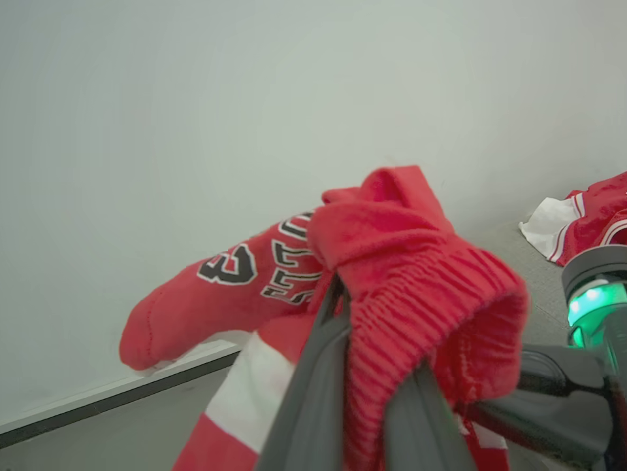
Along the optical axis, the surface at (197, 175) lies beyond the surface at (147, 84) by 81 millimetres.
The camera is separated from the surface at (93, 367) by 685 millimetres.
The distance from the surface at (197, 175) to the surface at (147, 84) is 152 millimetres.
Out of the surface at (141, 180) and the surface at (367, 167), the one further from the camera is the surface at (367, 167).
